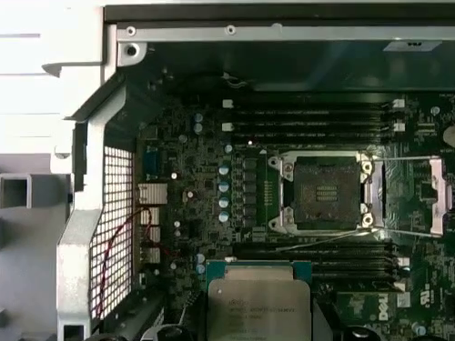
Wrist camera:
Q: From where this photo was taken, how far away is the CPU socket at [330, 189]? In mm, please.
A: The CPU socket at [330, 189] sits about 322 millimetres away.
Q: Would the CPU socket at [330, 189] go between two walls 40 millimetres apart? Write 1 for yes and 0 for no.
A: 0
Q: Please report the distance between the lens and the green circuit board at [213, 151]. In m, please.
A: Approximately 0.326 metres.
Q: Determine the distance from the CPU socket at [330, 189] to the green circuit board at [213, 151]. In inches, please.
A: Best guess: 4.3 inches.
